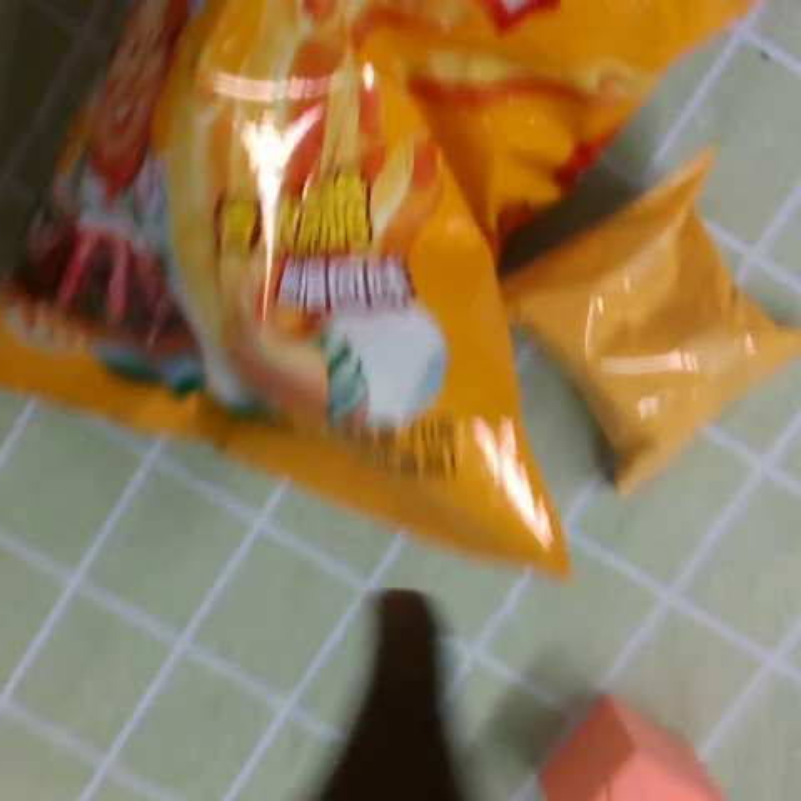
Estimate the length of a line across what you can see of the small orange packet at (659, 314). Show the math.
Physical span ≈ 6.0 cm
Opposite edges: (603, 222), (719, 411)
Span in pixels = √((719 − 603)² + (411 − 222)²) = 222 px
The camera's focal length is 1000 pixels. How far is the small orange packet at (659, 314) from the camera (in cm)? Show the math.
Depth = focal length × physical span / span in pixels = 1000 × 6.0 / 222 = 27.0 cm
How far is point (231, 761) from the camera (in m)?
0.327
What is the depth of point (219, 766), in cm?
32.8
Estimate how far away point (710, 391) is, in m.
0.266
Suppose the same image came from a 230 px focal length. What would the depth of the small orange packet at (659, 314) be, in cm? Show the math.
Depth = focal length × physical span / span in pixels = 230 × 6.0 / 222 = 6.2 cm
